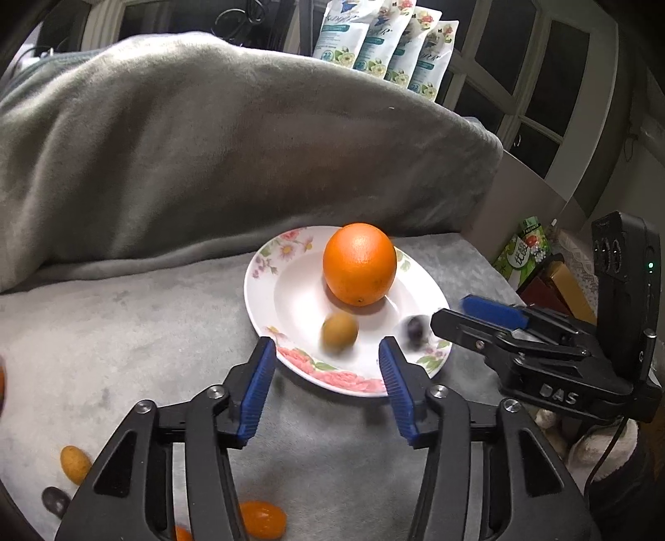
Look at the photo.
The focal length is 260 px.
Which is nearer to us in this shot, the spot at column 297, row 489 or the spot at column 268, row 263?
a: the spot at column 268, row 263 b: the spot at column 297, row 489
b
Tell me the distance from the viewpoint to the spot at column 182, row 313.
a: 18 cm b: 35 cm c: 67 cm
a
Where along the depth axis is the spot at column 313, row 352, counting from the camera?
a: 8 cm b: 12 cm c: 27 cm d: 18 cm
d
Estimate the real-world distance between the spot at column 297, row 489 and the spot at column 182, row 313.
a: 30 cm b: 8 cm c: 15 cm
c
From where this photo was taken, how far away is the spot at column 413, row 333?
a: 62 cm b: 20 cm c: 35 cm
b
